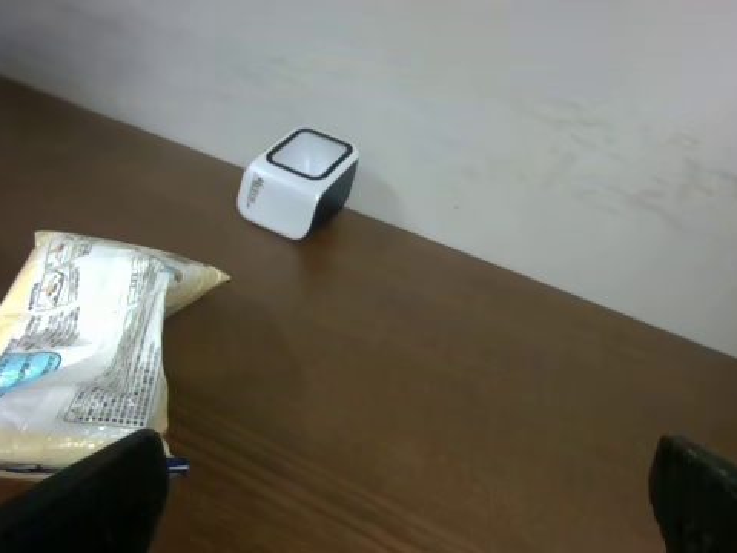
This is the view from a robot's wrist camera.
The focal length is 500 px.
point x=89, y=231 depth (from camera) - 18.3 inches.
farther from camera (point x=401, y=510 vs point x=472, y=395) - Point x=472, y=395.
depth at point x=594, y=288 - 23.4 inches.
